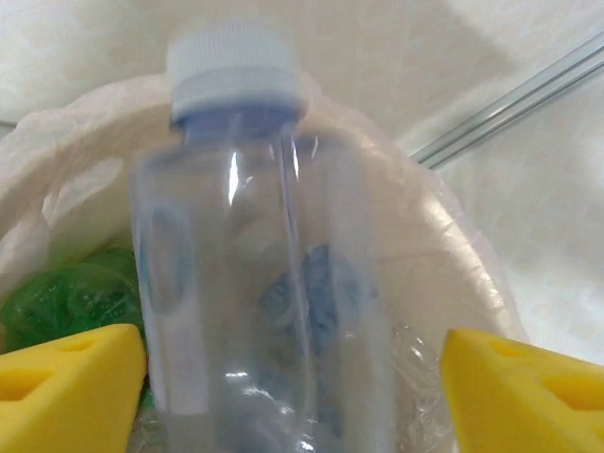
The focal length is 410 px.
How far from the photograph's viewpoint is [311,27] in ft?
1.241

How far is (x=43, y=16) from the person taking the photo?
304 millimetres

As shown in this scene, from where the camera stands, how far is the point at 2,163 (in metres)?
0.111

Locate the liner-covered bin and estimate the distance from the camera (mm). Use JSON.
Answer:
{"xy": [452, 243], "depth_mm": 240}

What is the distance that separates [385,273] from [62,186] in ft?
0.658

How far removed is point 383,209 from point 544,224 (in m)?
0.433

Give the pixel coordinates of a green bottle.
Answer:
(64, 301)

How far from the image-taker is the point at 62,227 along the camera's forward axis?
139mm

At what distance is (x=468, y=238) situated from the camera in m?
0.238

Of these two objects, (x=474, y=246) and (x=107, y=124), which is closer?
(x=107, y=124)

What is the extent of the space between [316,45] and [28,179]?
348 millimetres

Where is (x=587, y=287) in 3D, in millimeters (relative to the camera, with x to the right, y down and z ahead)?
(364, 78, 532)

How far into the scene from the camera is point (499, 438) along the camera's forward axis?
0.233ft

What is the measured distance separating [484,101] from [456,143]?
84 mm

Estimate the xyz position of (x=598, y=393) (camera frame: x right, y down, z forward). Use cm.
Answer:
(4.9, 2.7, 6.9)

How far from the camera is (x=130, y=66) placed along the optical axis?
14.69 inches

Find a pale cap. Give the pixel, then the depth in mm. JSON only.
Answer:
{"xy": [235, 67], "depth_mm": 174}

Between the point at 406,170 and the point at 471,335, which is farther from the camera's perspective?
the point at 406,170

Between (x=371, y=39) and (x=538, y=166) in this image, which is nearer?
(x=371, y=39)

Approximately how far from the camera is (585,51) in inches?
20.13
